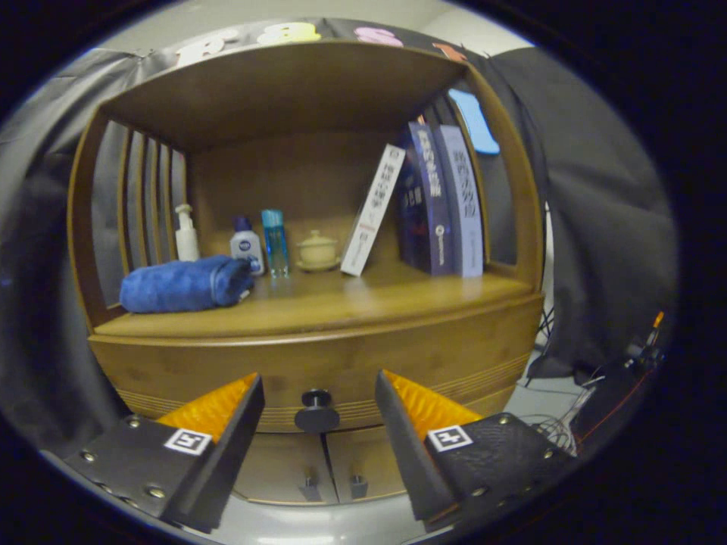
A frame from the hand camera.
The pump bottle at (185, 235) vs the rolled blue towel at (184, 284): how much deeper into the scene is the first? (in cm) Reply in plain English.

About 15.1 cm further away.

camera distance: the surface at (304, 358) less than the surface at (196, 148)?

yes

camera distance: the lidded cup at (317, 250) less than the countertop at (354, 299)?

no

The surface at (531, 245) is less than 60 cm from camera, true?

yes

